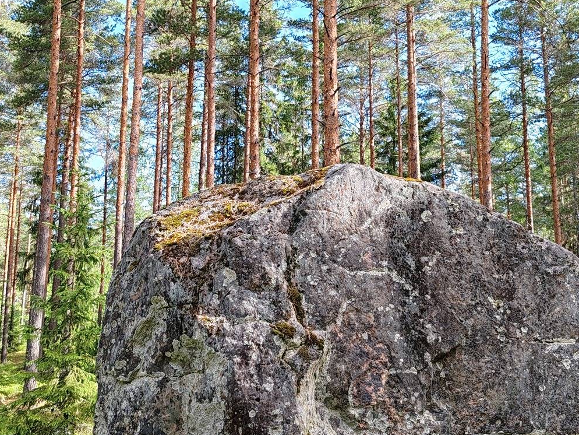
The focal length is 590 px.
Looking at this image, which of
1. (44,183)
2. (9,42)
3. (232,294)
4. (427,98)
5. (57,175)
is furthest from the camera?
(427,98)

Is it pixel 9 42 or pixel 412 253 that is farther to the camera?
pixel 9 42

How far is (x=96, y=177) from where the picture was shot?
94.2ft

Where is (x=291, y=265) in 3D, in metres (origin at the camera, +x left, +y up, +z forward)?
(0.00, -0.48, 6.12)

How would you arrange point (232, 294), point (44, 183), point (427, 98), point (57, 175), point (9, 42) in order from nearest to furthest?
point (232, 294)
point (44, 183)
point (9, 42)
point (57, 175)
point (427, 98)

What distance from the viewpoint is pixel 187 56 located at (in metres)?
18.1

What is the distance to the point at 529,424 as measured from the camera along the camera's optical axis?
6.27m

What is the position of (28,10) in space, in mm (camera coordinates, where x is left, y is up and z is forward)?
(8385, 6624, 17604)

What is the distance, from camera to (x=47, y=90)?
20280mm

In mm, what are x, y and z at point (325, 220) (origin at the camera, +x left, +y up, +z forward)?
(-372, -10, 6356)

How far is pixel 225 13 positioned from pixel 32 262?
1859 cm

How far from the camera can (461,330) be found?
636cm

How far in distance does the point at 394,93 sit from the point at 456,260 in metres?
24.5

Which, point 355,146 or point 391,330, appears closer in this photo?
point 391,330

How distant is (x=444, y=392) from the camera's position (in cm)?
620

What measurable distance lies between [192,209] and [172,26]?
13002 millimetres

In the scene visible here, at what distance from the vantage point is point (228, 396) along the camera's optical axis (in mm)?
5542

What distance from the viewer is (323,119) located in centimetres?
1270

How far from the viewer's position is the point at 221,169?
32698mm

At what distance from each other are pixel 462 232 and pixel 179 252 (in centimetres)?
309

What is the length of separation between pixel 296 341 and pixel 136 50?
1060 cm

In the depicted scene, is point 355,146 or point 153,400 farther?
point 355,146

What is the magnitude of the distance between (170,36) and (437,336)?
15.5m
